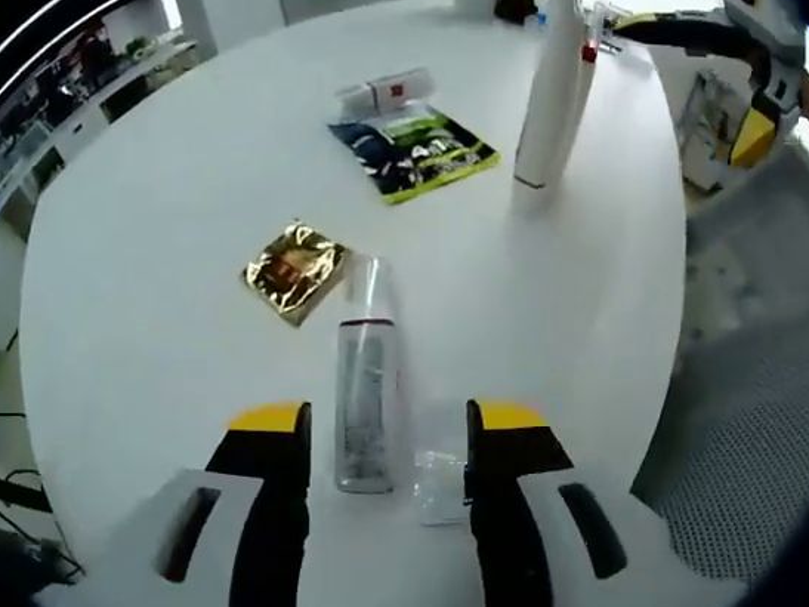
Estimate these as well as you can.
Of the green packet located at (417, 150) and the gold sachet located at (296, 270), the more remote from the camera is the green packet.
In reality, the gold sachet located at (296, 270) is 6.0 cm wide.
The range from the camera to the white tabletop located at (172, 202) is 27.7 cm.
